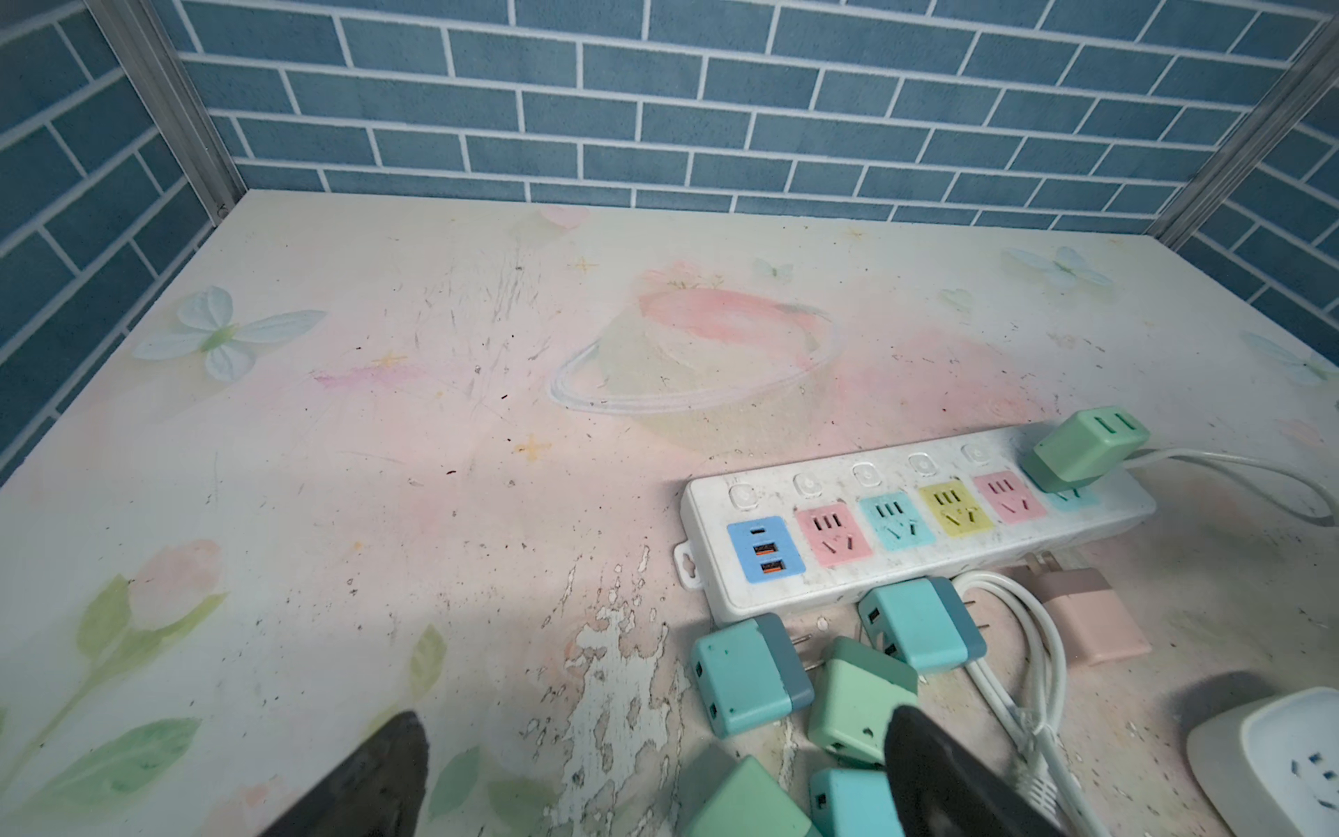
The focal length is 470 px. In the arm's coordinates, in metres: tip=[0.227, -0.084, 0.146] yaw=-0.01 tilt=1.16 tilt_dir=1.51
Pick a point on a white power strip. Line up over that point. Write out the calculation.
White power strip: at (806, 533)
Going straight down, the gripper lands at: (605, 808)
Gap right in the image ≈ 0.105 m
Gap up in the image ≈ 0.117 m
Image right, in the arm's axes = (cos(yaw), sin(yaw)) = (cos(-0.01), sin(-0.01)) = (1.000, -0.010)
Image up, in the arm's axes = (-sin(yaw), cos(yaw)) = (0.010, 1.000)
Move = gap right · image right + gap up · image up = 0.105 · (1.000, -0.010) + 0.117 · (0.010, 1.000) = (0.106, 0.116) m
Target = tip + move = (0.227, -0.084) + (0.106, 0.116) = (0.333, 0.032) m
Distance to move = √(0.106² + 0.116²) = 0.157 m
Already lined up (within 0.02 m)? 0.157 ≥ 0.02, so no
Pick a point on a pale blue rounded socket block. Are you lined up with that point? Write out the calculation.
Pale blue rounded socket block: at (746, 667)
Going straight down, the gripper lands at: (605, 808)
Gap right in the image ≈ 0.062 m
Gap up in the image ≈ 0.050 m
Image right, in the arm's axes = (cos(yaw), sin(yaw)) = (cos(-0.01), sin(-0.01)) = (1.000, -0.010)
Image up, in the arm's axes = (-sin(yaw), cos(yaw)) = (0.010, 1.000)
Move = gap right · image right + gap up · image up = 0.062 · (1.000, -0.010) + 0.050 · (0.010, 1.000) = (0.062, 0.049) m
Target = tip + move = (0.227, -0.084) + (0.062, 0.049) = (0.289, -0.035) m
Distance to move = √(0.062² + 0.049²) = 0.079 m
Lined up (within 0.02 m)? 0.079 ≥ 0.02, so no
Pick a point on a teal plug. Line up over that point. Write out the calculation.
Teal plug: at (1104, 434)
Going straight down, the gripper lands at: (605, 808)
Gap right in the image ≈ 0.274 m
Gap up in the image ≈ 0.160 m
Image right, in the arm's axes = (cos(yaw), sin(yaw)) = (cos(-0.01), sin(-0.01)) = (1.000, -0.010)
Image up, in the arm's axes = (-sin(yaw), cos(yaw)) = (0.010, 1.000)
Move = gap right · image right + gap up · image up = 0.274 · (1.000, -0.010) + 0.160 · (0.010, 1.000) = (0.276, 0.157) m
Target = tip + move = (0.227, -0.084) + (0.276, 0.157) = (0.503, 0.073) m
Distance to move = √(0.276² + 0.157²) = 0.318 m
Already lined up (within 0.02 m)? 0.318 ≥ 0.02, so no
